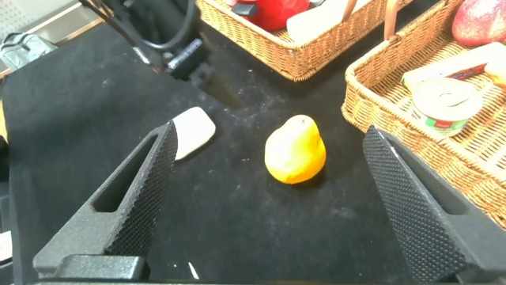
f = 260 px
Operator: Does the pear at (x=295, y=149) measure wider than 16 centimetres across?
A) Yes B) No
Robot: B)
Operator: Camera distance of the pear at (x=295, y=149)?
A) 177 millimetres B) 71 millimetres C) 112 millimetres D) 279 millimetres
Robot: D)
